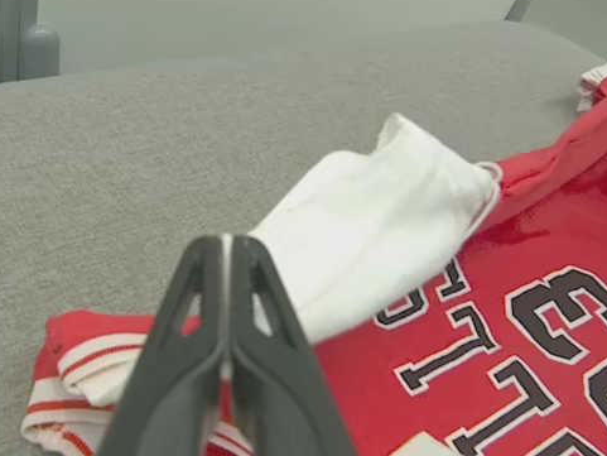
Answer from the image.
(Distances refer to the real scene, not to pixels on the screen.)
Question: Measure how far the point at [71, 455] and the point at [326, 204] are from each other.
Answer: roughly 0.116 m

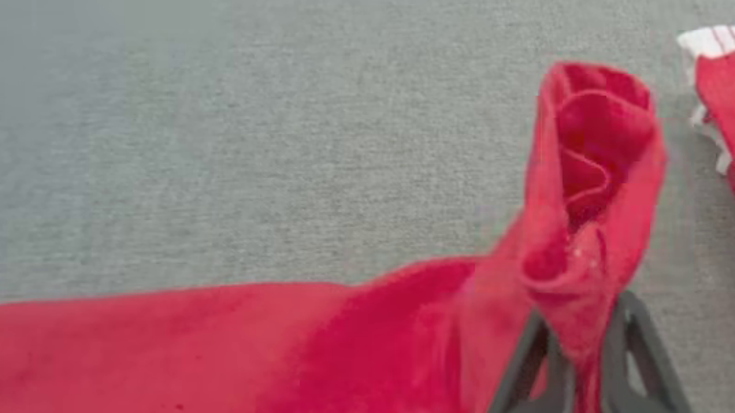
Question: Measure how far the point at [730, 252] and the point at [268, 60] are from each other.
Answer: roughly 0.184 m

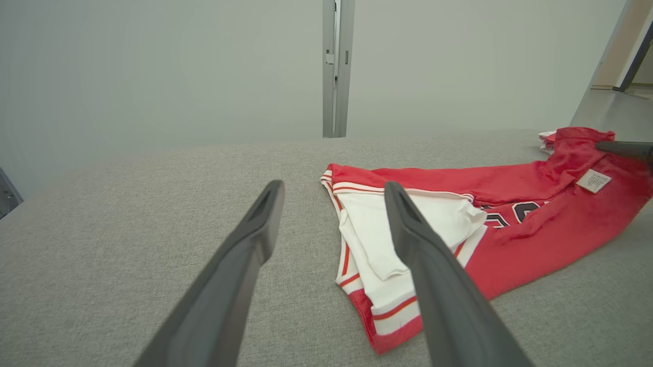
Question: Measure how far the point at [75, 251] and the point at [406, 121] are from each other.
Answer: roughly 0.847 m

